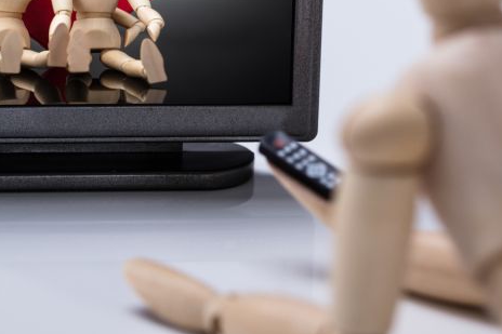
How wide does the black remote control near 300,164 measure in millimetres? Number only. 6
